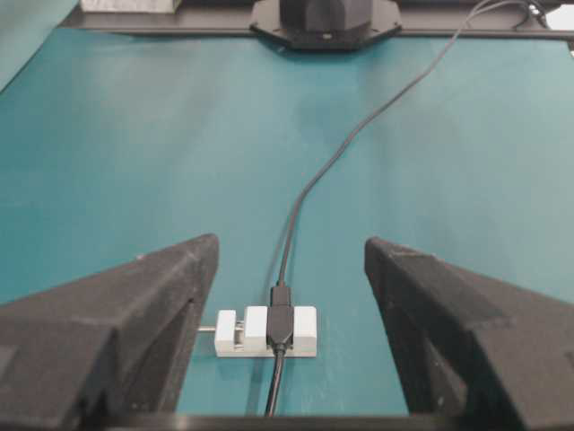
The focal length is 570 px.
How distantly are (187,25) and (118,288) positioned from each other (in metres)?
0.680

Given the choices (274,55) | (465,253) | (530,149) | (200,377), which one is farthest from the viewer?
(274,55)

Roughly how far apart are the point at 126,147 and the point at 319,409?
308mm

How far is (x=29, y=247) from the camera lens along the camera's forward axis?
431mm

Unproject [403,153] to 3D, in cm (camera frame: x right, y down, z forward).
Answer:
(11.2, -5.2, 50.3)

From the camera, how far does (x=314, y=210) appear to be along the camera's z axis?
452 millimetres

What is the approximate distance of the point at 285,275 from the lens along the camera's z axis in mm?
403

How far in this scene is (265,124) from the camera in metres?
0.545

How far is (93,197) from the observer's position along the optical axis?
1.551 feet

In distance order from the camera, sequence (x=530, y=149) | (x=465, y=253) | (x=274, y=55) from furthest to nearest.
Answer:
(x=274, y=55), (x=530, y=149), (x=465, y=253)

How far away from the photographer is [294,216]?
441 mm

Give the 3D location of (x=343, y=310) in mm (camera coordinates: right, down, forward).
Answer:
(45, 64, 379)

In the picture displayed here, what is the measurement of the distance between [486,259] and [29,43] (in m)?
0.570

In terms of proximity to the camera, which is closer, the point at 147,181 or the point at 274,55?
the point at 147,181

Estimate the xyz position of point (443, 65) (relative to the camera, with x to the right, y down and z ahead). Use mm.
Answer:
(183, -162, 623)

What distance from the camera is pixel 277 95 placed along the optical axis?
584mm

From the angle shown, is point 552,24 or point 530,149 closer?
point 530,149

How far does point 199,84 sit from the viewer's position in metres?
0.605

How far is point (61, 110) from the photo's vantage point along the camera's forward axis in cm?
57.6

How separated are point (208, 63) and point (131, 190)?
8.98 inches

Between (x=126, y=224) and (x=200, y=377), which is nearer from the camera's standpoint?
(x=200, y=377)

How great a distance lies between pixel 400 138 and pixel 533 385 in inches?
18.45

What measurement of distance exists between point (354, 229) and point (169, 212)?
147 millimetres
